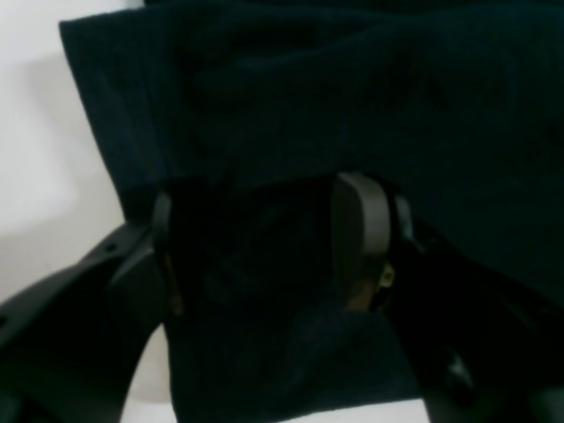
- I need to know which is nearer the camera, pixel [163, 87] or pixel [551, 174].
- Pixel [163, 87]
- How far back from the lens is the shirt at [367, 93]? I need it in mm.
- Roughly 109mm
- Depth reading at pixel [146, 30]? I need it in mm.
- Roughly 98mm
